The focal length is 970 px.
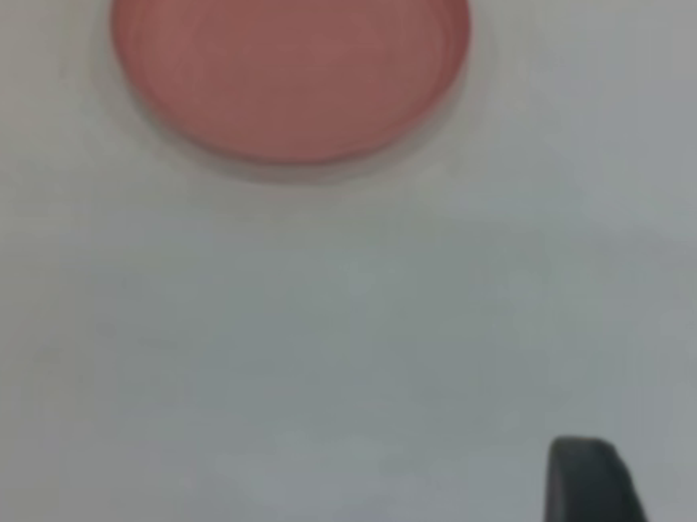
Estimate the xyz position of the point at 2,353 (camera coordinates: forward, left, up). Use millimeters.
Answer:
(465, 164, -44)

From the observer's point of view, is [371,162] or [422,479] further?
[371,162]

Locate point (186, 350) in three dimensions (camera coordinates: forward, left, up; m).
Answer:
(0.469, 0.078, -0.043)

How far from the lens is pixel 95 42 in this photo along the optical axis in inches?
22.25

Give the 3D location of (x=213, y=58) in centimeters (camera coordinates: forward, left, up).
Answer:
(55.8, 7.7, 11.6)

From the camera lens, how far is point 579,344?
1.569ft

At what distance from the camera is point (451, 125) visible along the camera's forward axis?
1.790ft

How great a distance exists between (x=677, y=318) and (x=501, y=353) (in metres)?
0.09

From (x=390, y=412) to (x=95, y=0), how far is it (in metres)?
0.31

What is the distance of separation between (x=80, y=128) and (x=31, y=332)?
124 mm

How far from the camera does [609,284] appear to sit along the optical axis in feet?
1.63

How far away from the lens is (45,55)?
55.9cm

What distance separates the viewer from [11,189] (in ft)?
1.68

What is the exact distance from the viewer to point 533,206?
51.9 cm

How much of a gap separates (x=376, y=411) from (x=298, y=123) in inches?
6.78

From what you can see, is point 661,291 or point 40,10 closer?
point 661,291

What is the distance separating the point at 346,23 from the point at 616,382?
261mm

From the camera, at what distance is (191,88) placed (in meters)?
0.55

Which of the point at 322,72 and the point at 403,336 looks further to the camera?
the point at 322,72

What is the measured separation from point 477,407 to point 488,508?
0.157ft

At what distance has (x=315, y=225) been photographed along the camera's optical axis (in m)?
0.51
